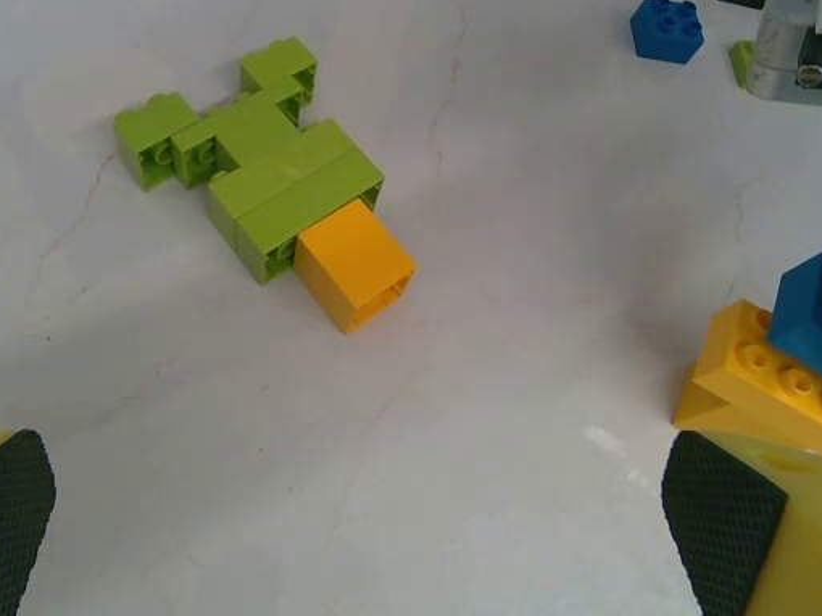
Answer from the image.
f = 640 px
Q1. Quick one: is the long lime brick at pixel [266, 233] leftward of the tool tip?
[A] Yes
[B] No
A1. [A] Yes

Q2. How far would the fingers have to move in a straight line to touch the small blue brick at pixel [666, 28]?
[A] 35 cm
[B] 19 cm
A2. [A] 35 cm

Q3. Question for the scene: gripper goes 9 cm ahead in its facing direction — is the long lime brick at pixel [266, 233] still beyond it?
[A] No
[B] Yes
A3. [B] Yes

